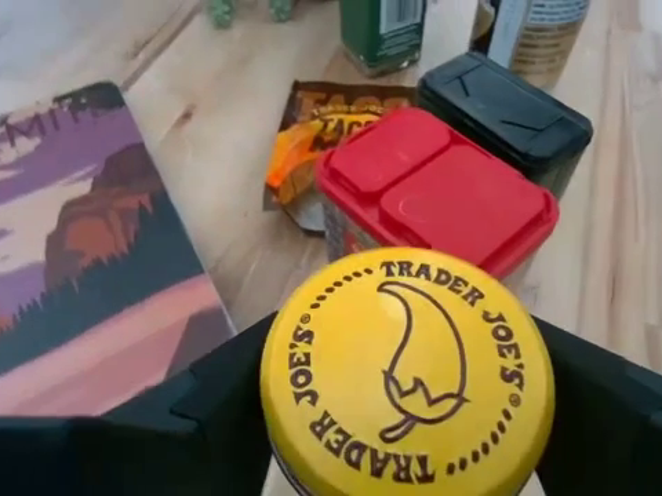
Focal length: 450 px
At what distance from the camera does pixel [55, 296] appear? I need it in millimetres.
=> 204
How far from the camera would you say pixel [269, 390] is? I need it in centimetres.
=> 7.0
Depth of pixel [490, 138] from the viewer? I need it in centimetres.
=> 14.8
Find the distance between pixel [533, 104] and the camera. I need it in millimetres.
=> 152
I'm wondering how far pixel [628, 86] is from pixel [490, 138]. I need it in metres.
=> 0.204
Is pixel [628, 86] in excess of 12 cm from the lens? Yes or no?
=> Yes.
